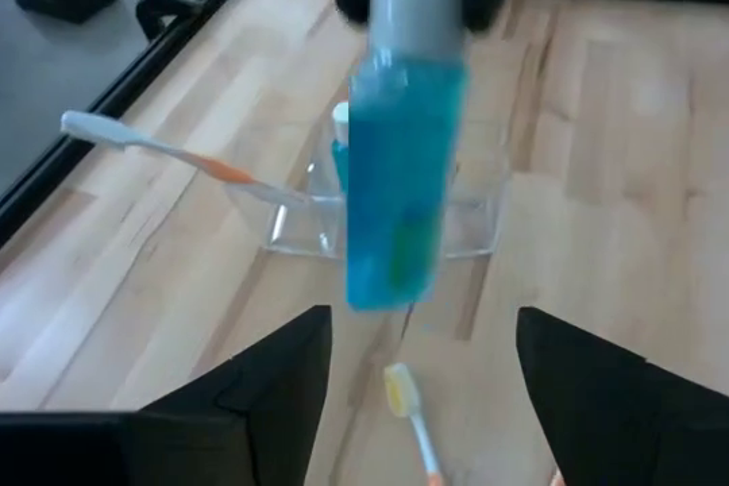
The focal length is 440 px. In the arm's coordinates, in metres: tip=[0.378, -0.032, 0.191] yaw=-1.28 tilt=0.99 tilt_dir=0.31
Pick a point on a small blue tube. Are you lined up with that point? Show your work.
Small blue tube: at (401, 176)
Going straight down, the gripper lands at: (415, 466)
Offset right in the image ≈ -0.005 m
Offset up in the image ≈ 0.022 m
Image right, in the arm's axes = (cos(yaw), sin(yaw)) = (cos(-1.28), sin(-1.28)) = (0.287, -0.958)
Image up, in the arm's axes = (-sin(yaw), cos(yaw)) = (0.958, 0.287)
Move = offset right * image right + offset up * image up = -0.005 * (0.287, -0.958) + 0.022 * (0.958, 0.287) = (0.020, 0.011) m
New position = tip + move = (0.378, -0.032) + (0.020, 0.011) = (0.398, -0.021) m
Distance to move = sqrt(0.020^2 + 0.011^2) = 0.023 m
Lined up (within 0.02 m)? 0.023 >= 0.02, so no
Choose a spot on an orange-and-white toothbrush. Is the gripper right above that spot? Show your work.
Orange-and-white toothbrush: at (165, 149)
Going straight down, the gripper lands at: (415, 466)
Offset right in the image ≈ -0.136 m
Offset up in the image ≈ 0.142 m
Image right, in the arm's axes = (cos(yaw), sin(yaw)) = (cos(-1.28), sin(-1.28)) = (0.287, -0.958)
Image up, in the arm's axes = (-sin(yaw), cos(yaw)) = (0.958, 0.287)
Move = offset right * image right + offset up * image up = -0.136 * (0.287, -0.958) + 0.142 * (0.958, 0.287) = (0.097, 0.171) m
New position = tip + move = (0.378, -0.032) + (0.097, 0.171) = (0.475, 0.139) m
Distance to move = sqrt(0.097^2 + 0.171^2) = 0.197 m
Lined up (within 0.02 m)? 0.197 >= 0.02, so no
